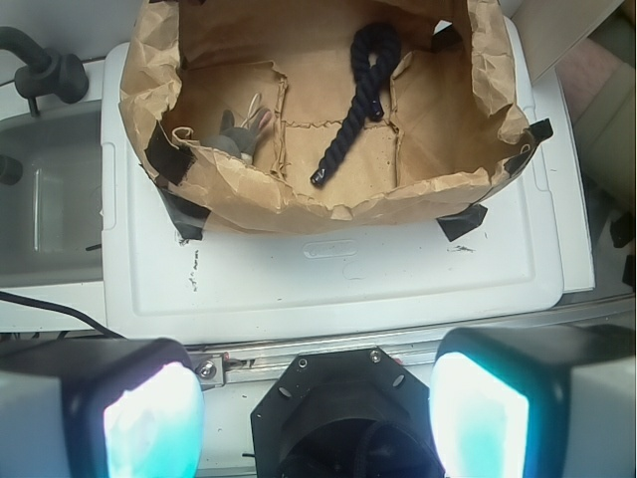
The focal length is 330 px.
The camera is separated from the paper-lined box @ <299, 204> by 16 cm.
The scene depth at the point at <452, 150> is 29 cm.
In camera coordinates, the white table @ <349, 279> has a depth of 29 cm.
Measured point to point, the paper-lined box @ <299, 204> and the white table @ <349, 279> are 14 cm apart.
The distance between the lens and the point at <82, 255> is 31 cm.
The point at <393, 293> is at a depth of 29 cm.
